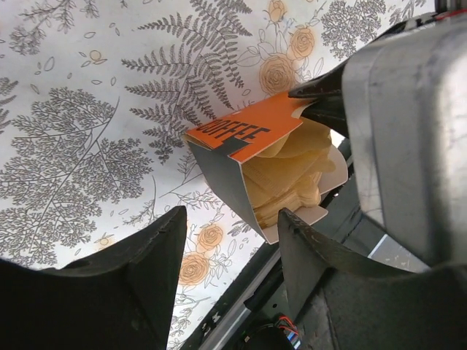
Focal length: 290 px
In the approach direction, what's the distance between the fingertips and the smooth cardboard box near (244,133) in inches?
2.6 inches

